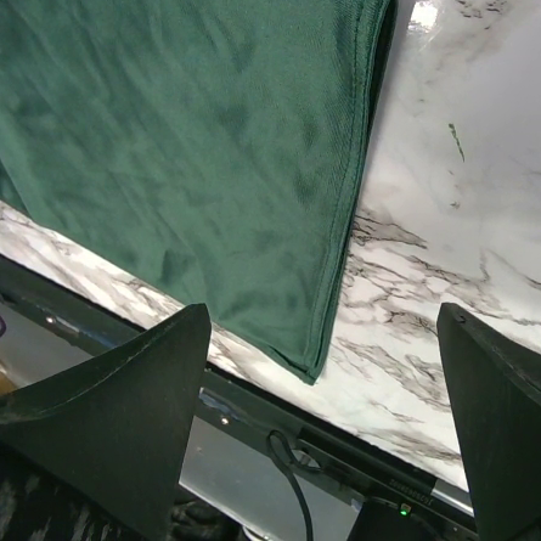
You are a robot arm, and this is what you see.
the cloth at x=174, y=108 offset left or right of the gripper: Left: 0.064 m.
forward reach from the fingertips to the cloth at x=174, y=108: 0.096 m.
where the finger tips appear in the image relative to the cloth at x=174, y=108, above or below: Below.
